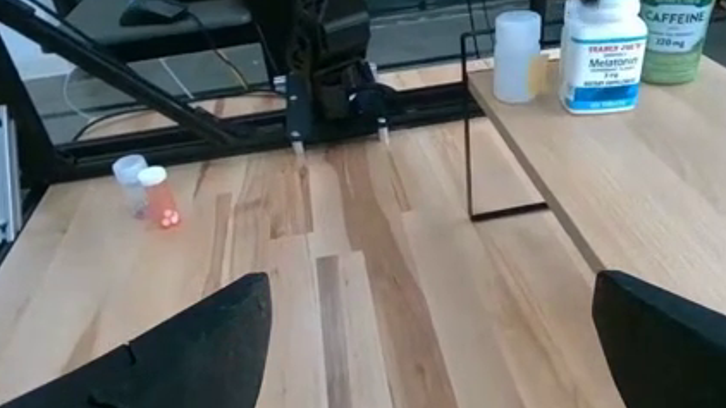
### so is the white cap at [516, 23] more than 20 cm from the fingertips in a straight line or what?
Yes.

### Is the white bottle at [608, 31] offset to the right relative to the end effector?
Yes.

### Does pushing the gripper 40 cm ahead make its fingertips overshoot the white bottle?
Yes.

